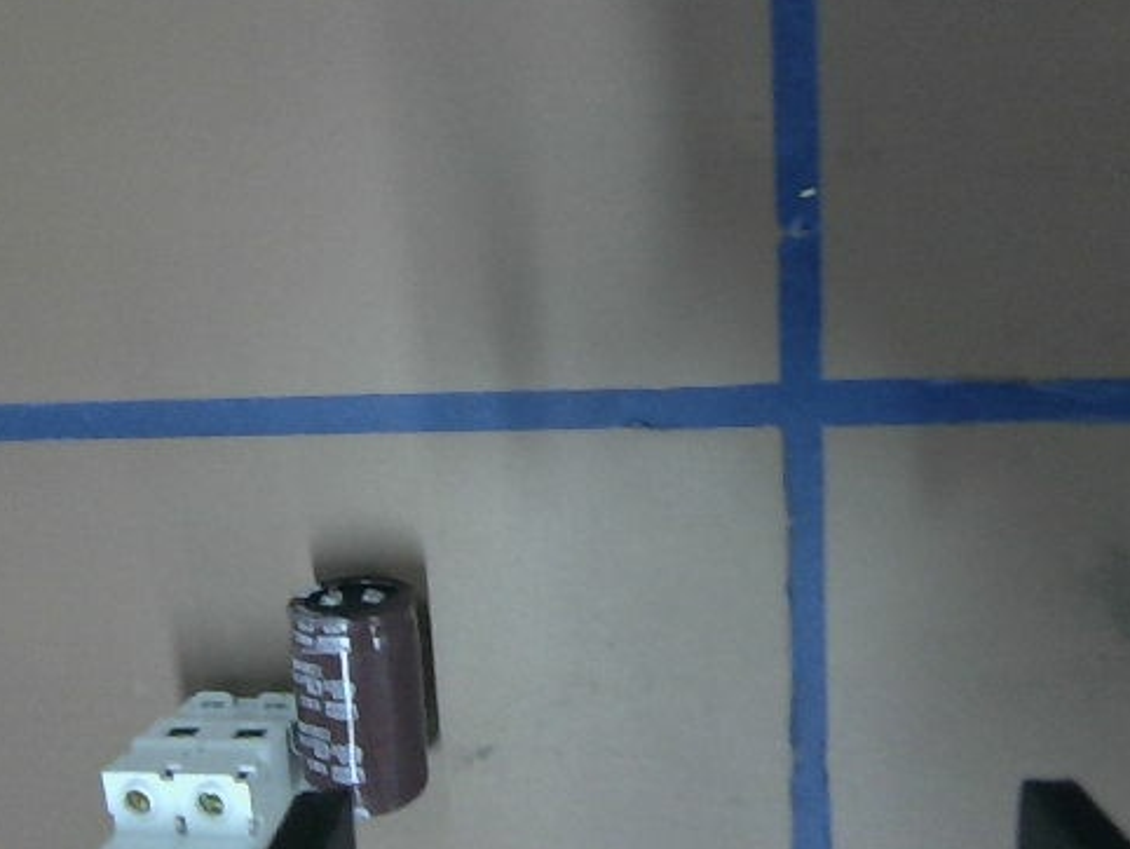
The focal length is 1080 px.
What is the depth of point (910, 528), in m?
0.266
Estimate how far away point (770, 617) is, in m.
0.274
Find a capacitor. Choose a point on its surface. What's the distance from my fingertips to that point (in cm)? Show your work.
Where the fingertips would meet: at (676, 810), depth ≈ 16.0 cm
Capacitor: at (355, 629), depth ≈ 26.6 cm
Forward = object depth - fingertip depth = 26.6 - 16.0 = 10.6 cm
Right of the fingertips ≈ -7.1 cm
Down from the fingertips ≈ -0.6 cm
Straight-line distance = √(forward² + right² + down²) = √(10.6² + (-7.1)² + (-0.6)²) = 12.8 cm
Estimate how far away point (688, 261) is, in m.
0.260
